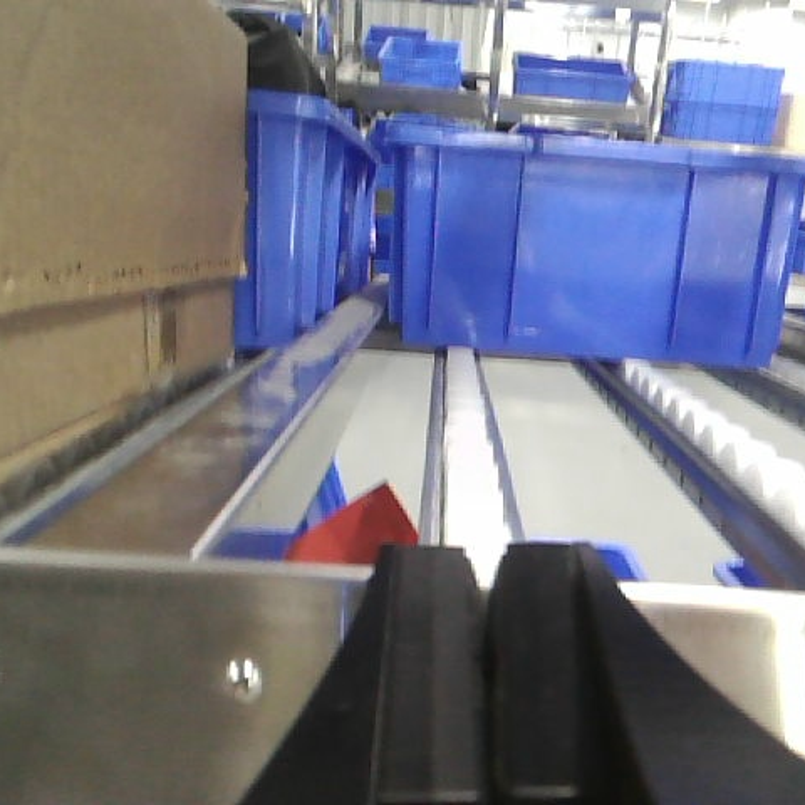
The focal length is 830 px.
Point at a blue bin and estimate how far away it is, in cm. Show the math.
Position in the image: (311, 160)
Edge pixels: (298, 333), (314, 97)
Size in pixels = sqrt((314 - 298)^2 + (333 - 97)^2) = 237 px
True size: about 16.5 cm
Depth = focal length * true size / size in pixels = 830 * 16.5 / 237 = 57.8 cm
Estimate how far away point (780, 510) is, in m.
0.36
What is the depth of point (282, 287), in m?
0.58
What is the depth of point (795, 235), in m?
0.70
